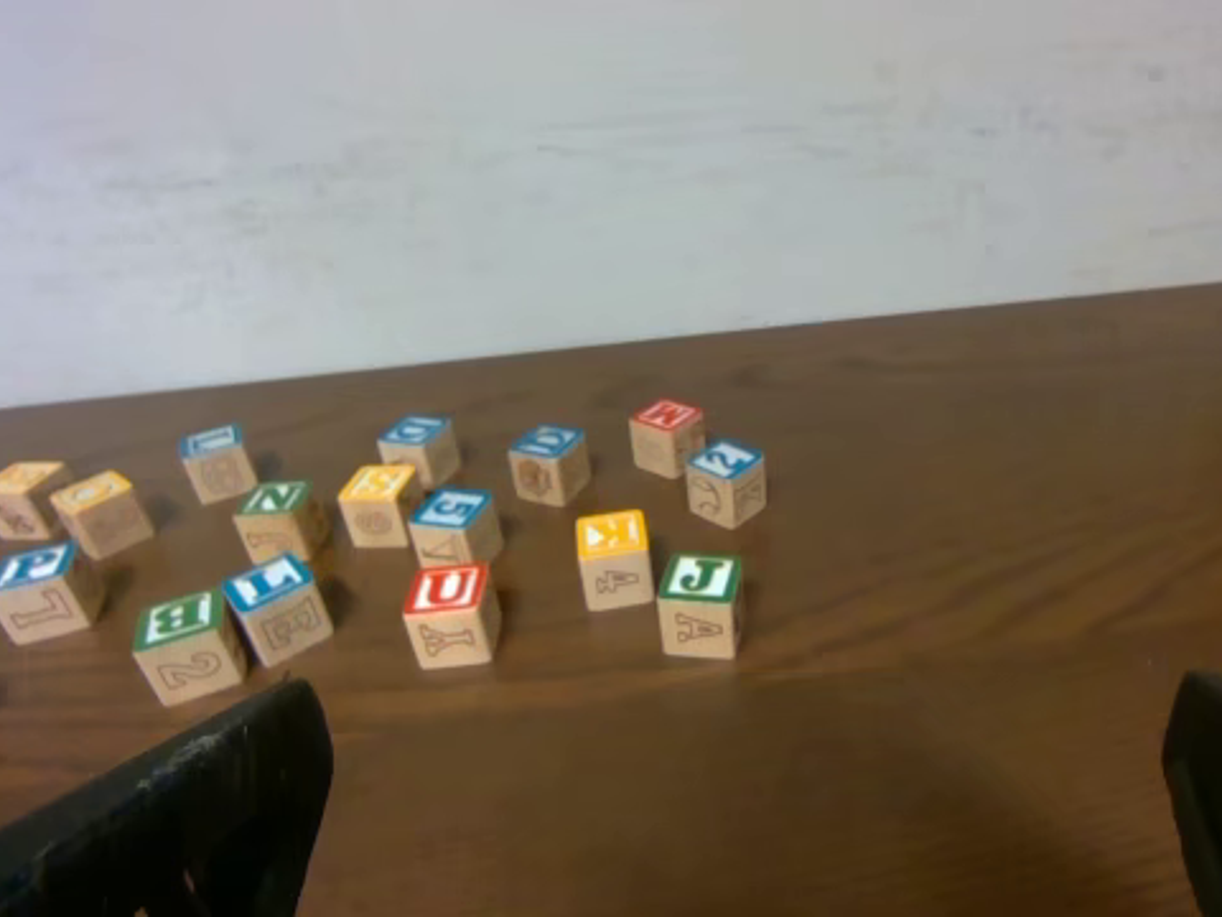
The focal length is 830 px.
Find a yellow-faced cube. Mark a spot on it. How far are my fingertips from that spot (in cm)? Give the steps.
Where the fingertips would meet: at (730, 758), depth ≈ 9.5 cm
Yellow-faced cube: at (380, 492), depth ≈ 39.9 cm
Forward = object depth - fingertip depth = 39.9 - 9.5 = 30.4 cm
Right of the fingertips ≈ -17.0 cm
Down from the fingertips ≈ -1.6 cm
Total distance = √(forward² + right² + down²) = √(30.4² + (-17.0)² + (-1.6)²) = 34.9 cm
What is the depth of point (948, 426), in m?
0.48
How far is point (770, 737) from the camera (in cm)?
29.8
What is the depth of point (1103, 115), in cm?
58.5
